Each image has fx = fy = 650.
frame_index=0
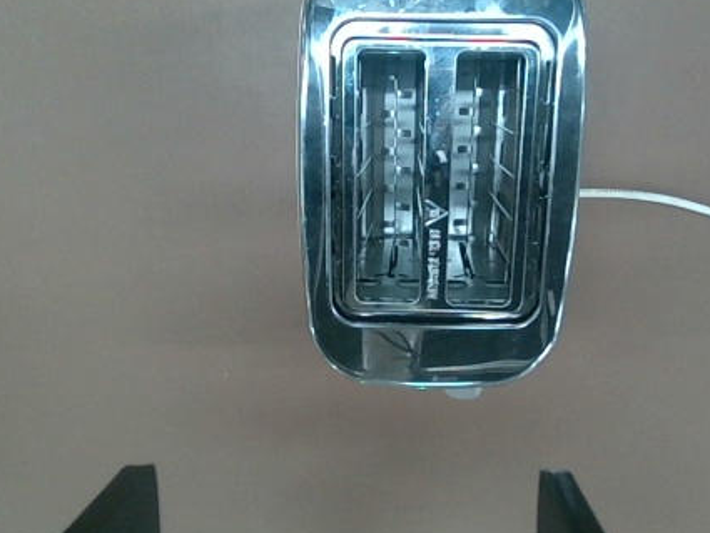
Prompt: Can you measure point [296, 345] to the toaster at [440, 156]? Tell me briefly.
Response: Close to 284 millimeters.

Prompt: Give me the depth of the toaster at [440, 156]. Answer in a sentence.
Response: That's 350 millimeters.

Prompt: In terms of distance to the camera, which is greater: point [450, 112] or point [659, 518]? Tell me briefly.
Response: Point [659, 518], by depth.

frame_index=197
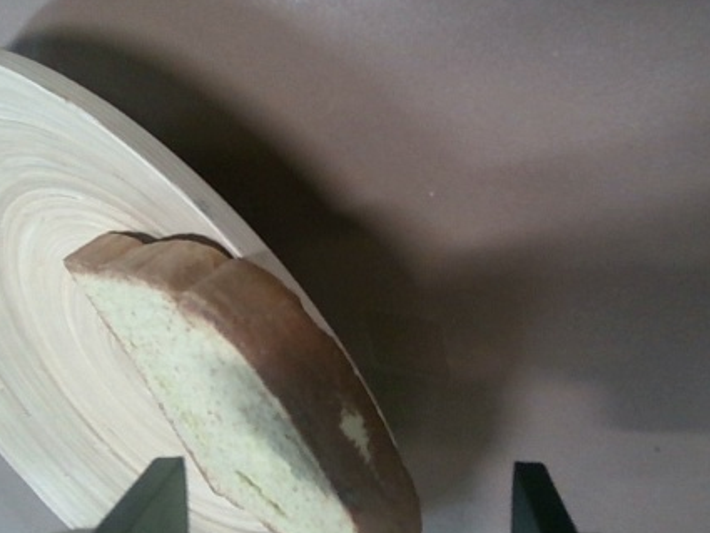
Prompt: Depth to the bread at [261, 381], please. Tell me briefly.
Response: About 146 millimeters from the camera.

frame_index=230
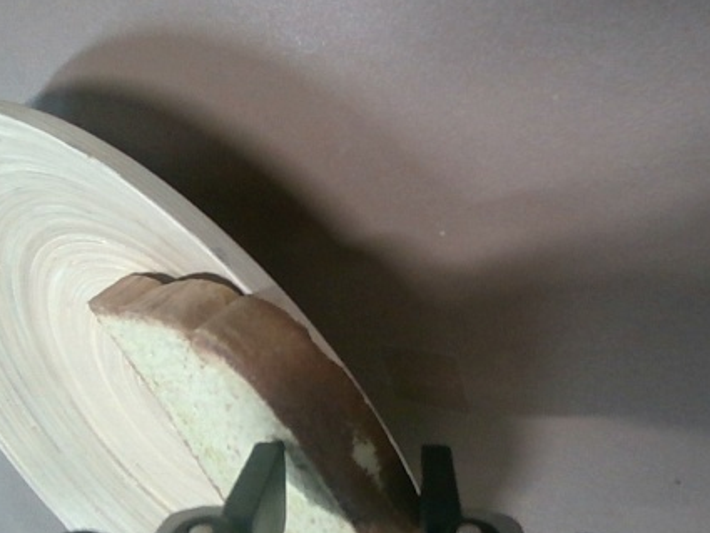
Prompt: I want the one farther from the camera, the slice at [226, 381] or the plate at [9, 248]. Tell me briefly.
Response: The plate, by depth.

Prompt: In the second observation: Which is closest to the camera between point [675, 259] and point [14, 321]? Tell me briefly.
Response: Point [675, 259], I think.

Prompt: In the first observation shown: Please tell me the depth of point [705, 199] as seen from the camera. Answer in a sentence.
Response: Point [705, 199] sits about 517 millimeters away.

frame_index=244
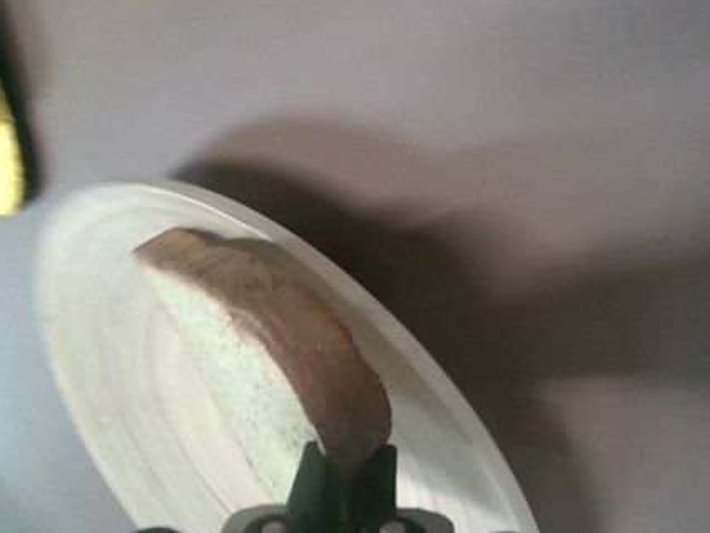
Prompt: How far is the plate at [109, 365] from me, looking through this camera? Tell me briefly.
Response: Roughly 373 millimeters.

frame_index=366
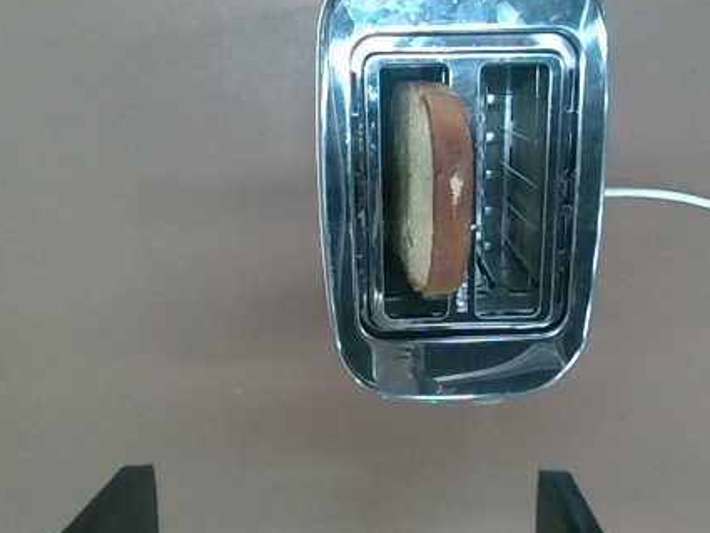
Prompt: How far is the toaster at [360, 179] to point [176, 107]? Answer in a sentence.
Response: My estimate is 239 millimeters.

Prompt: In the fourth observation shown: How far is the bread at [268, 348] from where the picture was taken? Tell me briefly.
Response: Approximately 157 millimeters.

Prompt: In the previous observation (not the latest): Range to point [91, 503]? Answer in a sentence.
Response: It's roughly 626 millimeters from the lens.

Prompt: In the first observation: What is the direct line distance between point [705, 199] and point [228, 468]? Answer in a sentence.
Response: That's roughly 491 millimeters.

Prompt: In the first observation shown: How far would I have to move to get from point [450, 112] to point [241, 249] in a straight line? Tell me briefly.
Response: Straight line: 274 millimeters.

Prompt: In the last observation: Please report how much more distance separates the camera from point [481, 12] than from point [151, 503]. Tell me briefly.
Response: About 154 millimeters.

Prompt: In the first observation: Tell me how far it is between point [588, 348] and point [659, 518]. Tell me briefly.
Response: Around 192 millimeters, point to point.

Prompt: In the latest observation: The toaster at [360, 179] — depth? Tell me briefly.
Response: About 346 millimeters from the camera.

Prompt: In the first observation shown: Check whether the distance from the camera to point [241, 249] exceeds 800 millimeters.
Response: No

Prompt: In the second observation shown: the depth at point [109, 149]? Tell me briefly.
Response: Approximately 187 millimeters.

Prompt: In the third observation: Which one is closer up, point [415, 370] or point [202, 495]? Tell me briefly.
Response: Point [415, 370], by the look of it.

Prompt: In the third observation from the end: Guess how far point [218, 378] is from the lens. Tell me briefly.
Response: Estimated at 168 millimeters.

